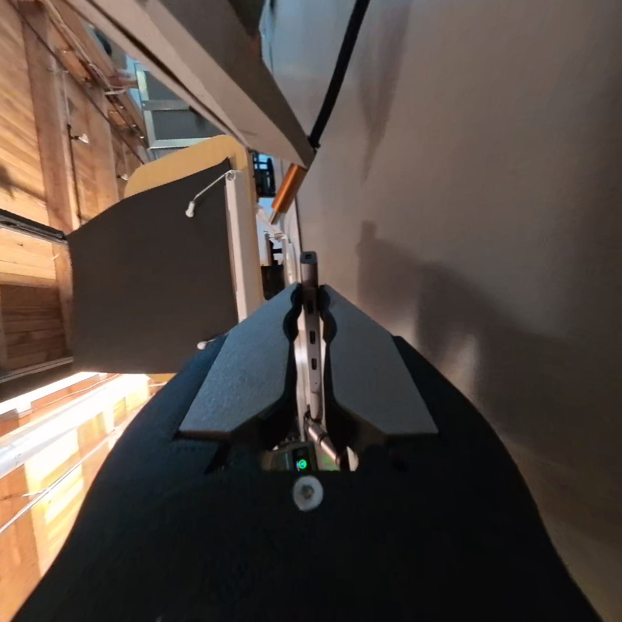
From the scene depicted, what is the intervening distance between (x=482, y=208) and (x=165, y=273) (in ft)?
1.392

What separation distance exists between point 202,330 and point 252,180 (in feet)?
0.727

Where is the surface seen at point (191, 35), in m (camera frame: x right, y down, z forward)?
(-0.027, -0.062, 0.059)

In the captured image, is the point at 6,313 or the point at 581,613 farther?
the point at 6,313

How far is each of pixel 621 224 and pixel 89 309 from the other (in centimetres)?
66.5

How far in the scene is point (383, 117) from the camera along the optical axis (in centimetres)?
13.1

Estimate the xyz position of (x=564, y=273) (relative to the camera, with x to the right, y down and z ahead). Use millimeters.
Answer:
(59, -9, 61)

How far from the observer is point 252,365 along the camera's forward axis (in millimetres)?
83

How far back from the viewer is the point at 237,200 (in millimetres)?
331

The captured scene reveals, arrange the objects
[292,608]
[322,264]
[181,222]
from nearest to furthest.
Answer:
1. [292,608]
2. [322,264]
3. [181,222]

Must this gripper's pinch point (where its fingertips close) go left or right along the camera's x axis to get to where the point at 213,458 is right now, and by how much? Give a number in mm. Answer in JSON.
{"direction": "left", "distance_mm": 22}

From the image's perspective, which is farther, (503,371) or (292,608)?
(503,371)

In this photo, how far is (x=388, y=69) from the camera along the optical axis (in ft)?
0.403

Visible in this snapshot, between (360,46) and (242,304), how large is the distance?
0.836 feet

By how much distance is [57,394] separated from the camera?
2.930 m

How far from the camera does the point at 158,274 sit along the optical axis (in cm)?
40.7

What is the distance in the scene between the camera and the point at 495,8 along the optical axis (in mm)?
70

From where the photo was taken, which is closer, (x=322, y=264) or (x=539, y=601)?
(x=539, y=601)

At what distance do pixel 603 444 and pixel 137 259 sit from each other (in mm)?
521

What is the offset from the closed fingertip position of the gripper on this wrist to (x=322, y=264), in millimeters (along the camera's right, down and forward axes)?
(13, -36, 131)

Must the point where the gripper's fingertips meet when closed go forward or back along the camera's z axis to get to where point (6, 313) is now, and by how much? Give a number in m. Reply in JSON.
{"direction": "forward", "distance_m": 2.613}

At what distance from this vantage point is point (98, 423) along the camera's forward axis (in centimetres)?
358.6

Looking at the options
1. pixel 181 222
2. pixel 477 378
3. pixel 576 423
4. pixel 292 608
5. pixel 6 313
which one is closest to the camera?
pixel 292 608

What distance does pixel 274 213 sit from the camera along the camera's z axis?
125 mm

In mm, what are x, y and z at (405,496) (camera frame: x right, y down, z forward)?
(18, 35, 49)

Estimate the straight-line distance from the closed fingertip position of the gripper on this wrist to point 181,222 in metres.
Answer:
0.323

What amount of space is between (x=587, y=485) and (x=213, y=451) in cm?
8.8
